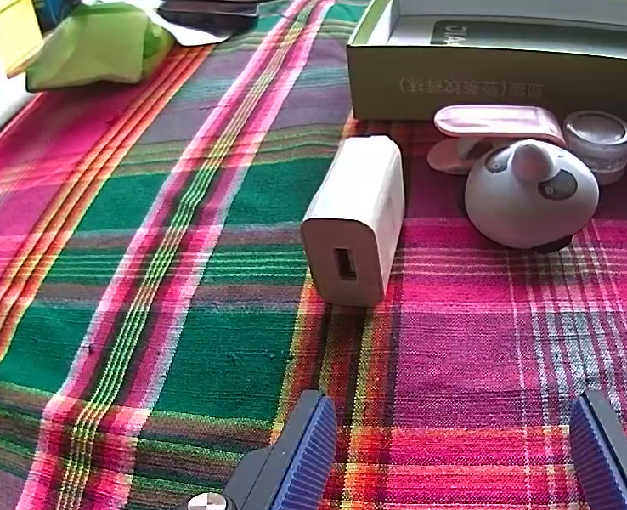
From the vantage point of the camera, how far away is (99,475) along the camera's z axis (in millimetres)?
128

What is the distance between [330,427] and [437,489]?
0.028m

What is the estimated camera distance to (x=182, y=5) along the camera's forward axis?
34.6 cm

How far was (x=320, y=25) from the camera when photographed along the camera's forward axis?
1.054 ft

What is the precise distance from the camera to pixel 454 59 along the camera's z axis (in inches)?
7.58

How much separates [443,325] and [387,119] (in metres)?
0.113

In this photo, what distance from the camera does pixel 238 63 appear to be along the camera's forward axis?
0.310 m

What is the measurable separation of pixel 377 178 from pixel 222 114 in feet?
0.474

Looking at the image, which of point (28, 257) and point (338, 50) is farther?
point (338, 50)

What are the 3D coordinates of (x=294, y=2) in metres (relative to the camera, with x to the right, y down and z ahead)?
(-0.025, -0.200, 0.387)

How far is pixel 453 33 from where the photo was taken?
0.939 feet

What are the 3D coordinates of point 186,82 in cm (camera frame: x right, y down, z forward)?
(-8.1, -10.2, 30.2)

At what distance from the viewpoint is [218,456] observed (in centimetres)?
12.6

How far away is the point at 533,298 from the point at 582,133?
71 mm

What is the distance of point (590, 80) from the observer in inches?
7.08

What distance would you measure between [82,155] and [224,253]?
13.6 centimetres

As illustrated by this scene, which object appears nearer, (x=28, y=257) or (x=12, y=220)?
(x=28, y=257)

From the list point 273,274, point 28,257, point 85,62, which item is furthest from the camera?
point 85,62

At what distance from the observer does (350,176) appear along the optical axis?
14.4cm

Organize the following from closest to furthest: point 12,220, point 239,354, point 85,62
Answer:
point 239,354, point 12,220, point 85,62

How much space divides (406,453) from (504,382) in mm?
32

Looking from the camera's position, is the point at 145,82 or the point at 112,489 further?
the point at 145,82

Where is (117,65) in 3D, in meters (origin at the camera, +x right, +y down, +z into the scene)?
(-0.132, -0.119, 0.308)
